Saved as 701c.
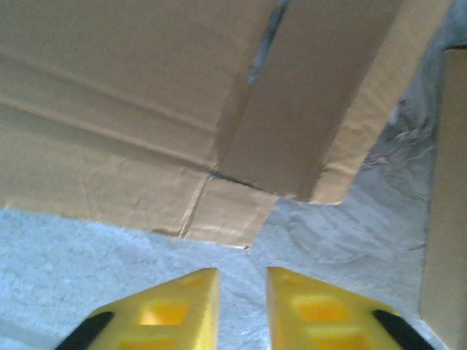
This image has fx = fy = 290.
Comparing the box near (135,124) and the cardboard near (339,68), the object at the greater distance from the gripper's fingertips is the cardboard.
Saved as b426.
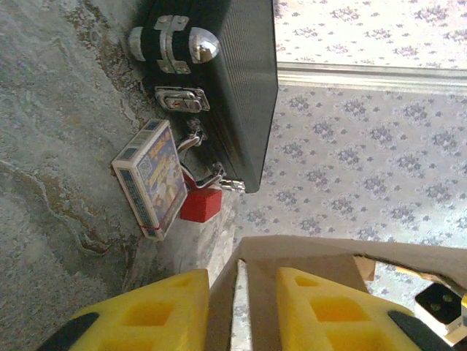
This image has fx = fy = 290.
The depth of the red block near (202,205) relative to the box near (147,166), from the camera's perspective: farther.
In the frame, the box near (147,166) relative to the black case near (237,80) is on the left.
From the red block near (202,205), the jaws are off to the right as seen in the photo.
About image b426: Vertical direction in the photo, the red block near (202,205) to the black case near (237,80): up.
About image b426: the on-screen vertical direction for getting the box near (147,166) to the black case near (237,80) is up
